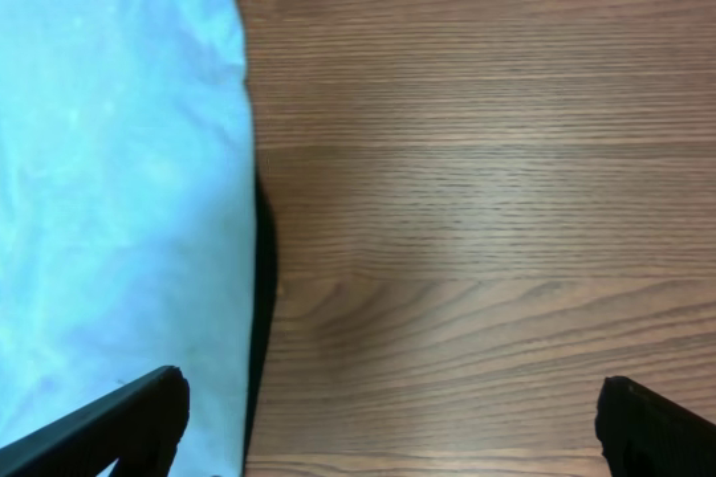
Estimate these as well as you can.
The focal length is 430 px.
the cloth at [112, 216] left/right from fingers (mm; use signs: + is right) ... -177
the cloth offset from the jaw tips along pointing direction (mm) ... 175
